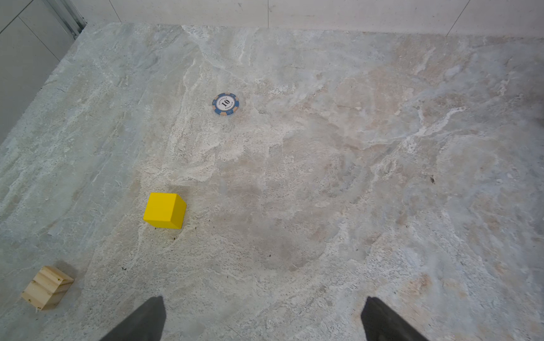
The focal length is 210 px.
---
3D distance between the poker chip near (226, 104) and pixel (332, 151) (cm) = 16.9
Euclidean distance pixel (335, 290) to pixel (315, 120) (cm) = 20.5
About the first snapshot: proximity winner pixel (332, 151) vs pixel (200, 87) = pixel (332, 151)
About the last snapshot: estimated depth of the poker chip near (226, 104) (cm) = 32.2
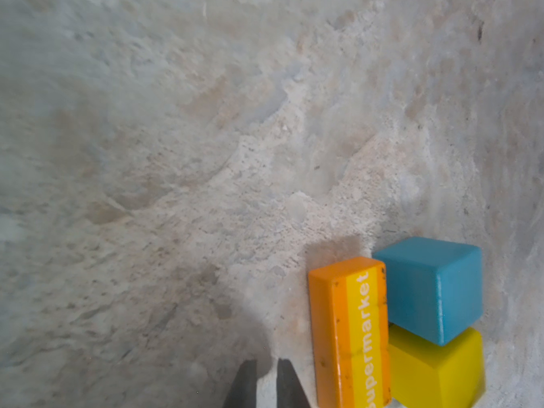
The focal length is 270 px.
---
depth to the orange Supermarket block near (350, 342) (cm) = 9.9
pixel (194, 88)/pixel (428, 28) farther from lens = pixel (428, 28)
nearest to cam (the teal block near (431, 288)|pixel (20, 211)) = pixel (20, 211)
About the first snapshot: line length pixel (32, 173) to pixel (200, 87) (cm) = 25.3
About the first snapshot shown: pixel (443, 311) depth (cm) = 20.2
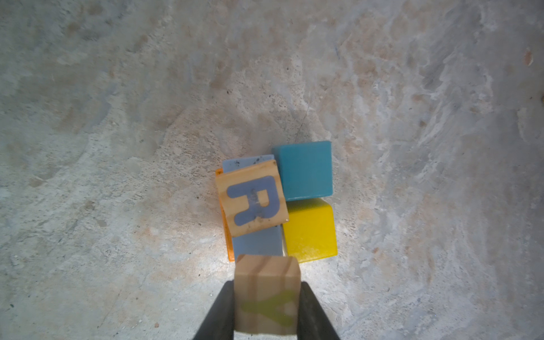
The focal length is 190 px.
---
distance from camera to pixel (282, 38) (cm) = 12.3
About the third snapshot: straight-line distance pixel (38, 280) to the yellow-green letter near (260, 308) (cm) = 16.6
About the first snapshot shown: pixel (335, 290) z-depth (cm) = 20.9
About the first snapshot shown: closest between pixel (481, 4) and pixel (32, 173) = pixel (32, 173)
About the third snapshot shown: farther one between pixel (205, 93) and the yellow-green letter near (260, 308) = pixel (205, 93)
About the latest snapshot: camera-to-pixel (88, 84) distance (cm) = 11.8
